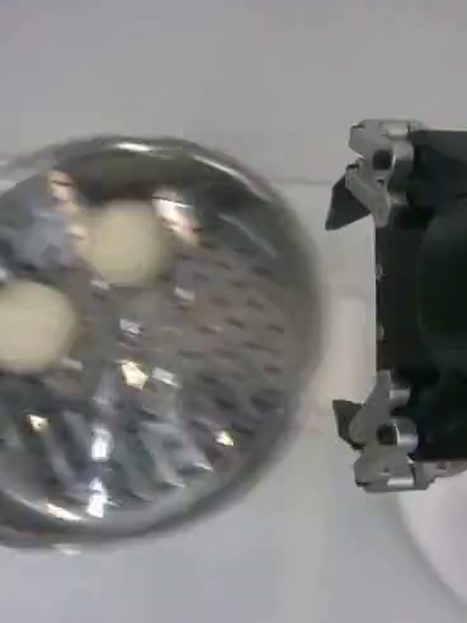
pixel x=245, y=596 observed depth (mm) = 386
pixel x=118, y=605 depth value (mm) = 395
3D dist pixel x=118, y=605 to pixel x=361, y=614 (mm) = 236
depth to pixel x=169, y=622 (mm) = 384
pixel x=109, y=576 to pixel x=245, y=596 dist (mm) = 139
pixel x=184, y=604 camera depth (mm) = 389
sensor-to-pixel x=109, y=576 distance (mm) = 406
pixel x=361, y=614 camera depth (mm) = 369
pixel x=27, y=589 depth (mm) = 410
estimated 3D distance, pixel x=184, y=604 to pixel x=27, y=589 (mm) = 165
